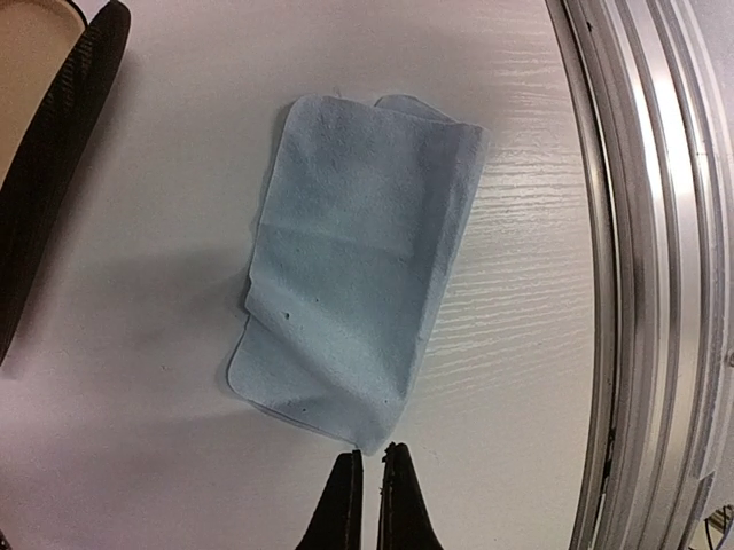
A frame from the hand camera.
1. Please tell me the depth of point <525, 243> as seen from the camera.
6.1 inches.
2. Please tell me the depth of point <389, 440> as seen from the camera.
6.1 inches.
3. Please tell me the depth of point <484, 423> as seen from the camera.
6.2 inches.
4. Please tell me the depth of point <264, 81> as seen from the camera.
5.5 inches.
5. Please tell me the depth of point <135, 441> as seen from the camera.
5.7 inches.
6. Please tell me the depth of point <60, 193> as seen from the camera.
4.3 inches.
